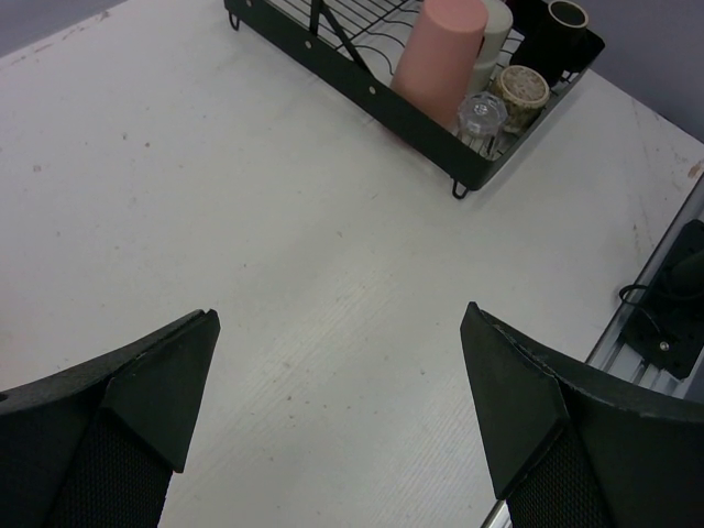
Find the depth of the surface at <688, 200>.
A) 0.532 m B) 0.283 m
A
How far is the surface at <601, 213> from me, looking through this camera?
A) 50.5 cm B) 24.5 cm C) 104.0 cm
A
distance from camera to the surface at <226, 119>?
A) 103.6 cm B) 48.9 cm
B
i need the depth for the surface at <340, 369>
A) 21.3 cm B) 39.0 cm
B
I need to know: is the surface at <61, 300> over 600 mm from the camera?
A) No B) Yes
A
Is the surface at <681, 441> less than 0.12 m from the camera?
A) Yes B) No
A
